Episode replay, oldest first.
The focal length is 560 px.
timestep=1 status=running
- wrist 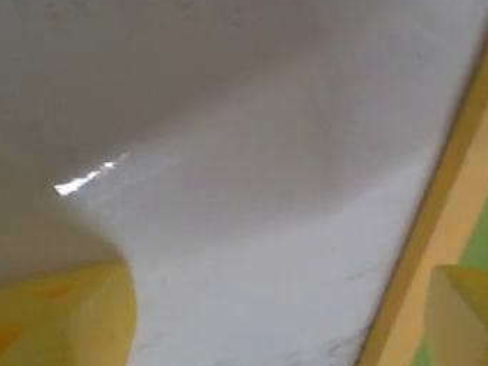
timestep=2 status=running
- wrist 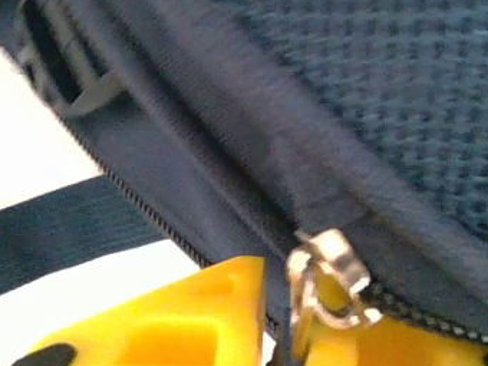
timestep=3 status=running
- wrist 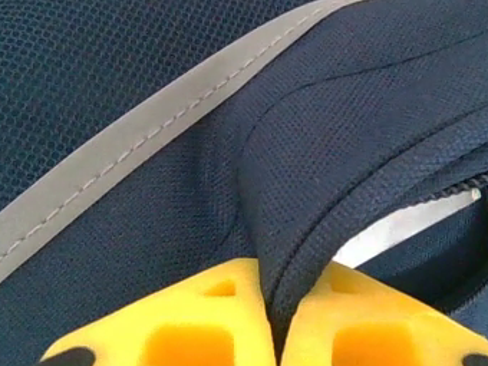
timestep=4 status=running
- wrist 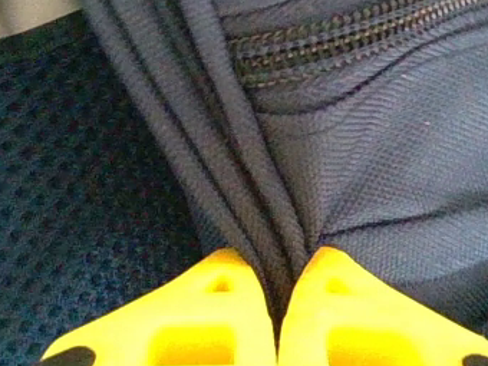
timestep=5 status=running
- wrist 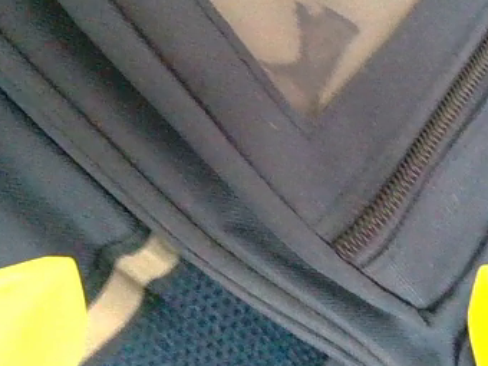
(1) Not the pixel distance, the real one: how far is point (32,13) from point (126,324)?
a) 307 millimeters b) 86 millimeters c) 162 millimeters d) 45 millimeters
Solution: b
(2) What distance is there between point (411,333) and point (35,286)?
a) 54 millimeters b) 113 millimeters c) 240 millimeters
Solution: b
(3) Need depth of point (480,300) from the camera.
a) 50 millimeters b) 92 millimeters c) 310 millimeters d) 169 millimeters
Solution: b
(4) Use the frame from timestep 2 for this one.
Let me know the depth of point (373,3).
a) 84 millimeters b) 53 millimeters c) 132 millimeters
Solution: b
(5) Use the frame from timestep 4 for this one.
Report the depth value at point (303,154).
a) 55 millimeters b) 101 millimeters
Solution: b
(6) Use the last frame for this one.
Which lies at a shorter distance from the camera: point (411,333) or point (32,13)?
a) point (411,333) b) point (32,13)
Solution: b
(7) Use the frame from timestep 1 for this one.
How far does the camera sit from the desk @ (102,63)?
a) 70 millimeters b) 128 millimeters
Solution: a
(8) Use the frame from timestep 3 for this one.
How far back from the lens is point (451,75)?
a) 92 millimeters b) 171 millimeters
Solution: a
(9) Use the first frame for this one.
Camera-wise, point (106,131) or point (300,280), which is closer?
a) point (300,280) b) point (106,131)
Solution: b
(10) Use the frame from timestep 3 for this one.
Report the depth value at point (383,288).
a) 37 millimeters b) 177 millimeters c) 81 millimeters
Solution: c
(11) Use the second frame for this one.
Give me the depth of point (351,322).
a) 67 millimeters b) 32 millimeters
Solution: a
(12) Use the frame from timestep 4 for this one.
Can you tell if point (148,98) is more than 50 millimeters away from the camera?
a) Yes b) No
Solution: a
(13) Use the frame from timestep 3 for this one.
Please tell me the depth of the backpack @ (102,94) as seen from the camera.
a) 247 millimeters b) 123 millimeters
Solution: b
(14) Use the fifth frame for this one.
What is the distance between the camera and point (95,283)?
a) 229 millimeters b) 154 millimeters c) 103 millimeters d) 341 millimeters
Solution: b
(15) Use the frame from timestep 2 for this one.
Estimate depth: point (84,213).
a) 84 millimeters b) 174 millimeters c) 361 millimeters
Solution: b
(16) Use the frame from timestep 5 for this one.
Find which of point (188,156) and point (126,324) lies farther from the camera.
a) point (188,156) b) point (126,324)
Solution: b
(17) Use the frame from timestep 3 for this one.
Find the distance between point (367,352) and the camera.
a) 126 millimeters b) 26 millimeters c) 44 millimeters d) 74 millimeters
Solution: d
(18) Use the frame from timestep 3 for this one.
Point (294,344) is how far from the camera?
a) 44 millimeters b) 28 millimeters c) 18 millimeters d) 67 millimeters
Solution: d
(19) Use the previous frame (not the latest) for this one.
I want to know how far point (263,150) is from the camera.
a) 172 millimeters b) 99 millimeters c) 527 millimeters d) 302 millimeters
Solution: b
